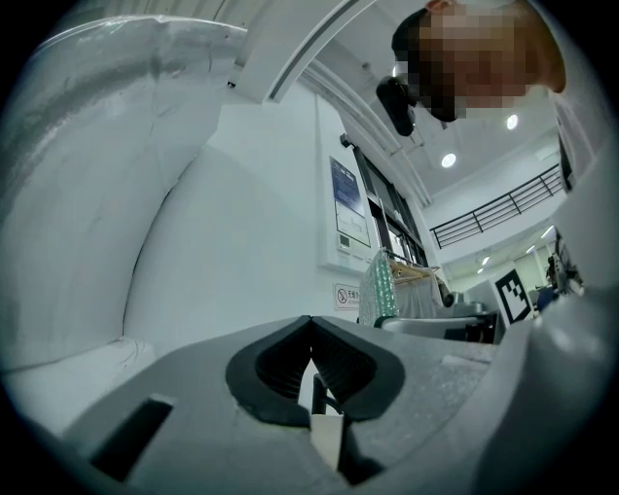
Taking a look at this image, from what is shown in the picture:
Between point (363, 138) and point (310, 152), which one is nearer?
point (310, 152)

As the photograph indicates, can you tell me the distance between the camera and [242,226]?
44.5cm

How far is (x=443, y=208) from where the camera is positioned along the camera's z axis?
4.218 metres

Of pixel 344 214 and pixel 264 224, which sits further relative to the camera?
pixel 344 214

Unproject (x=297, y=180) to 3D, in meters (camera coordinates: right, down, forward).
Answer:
(-0.061, -0.338, 0.698)

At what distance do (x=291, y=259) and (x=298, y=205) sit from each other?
257mm

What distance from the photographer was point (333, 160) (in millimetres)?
988

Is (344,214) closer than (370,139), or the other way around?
(344,214)

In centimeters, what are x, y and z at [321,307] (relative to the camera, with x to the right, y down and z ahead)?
(4.6, 23.1, 53.8)

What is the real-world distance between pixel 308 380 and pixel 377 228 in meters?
2.138

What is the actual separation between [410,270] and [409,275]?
0.063 metres

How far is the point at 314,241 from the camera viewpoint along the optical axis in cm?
63.4

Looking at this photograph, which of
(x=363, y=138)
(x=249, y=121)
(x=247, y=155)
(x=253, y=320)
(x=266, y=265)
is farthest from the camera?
(x=363, y=138)

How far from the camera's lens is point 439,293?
81.3 cm

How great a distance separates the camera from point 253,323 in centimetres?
36.7

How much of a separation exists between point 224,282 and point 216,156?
464 millimetres

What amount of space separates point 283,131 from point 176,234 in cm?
87.5

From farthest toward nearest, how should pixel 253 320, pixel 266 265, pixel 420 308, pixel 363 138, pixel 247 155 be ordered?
pixel 363 138 → pixel 420 308 → pixel 247 155 → pixel 266 265 → pixel 253 320

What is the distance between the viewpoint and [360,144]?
9.801 feet

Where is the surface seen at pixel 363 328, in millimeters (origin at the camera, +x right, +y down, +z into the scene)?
(35, 53, 86)

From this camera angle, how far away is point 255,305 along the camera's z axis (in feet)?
1.277

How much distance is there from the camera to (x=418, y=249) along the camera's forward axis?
127.92 inches

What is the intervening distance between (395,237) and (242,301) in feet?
9.055
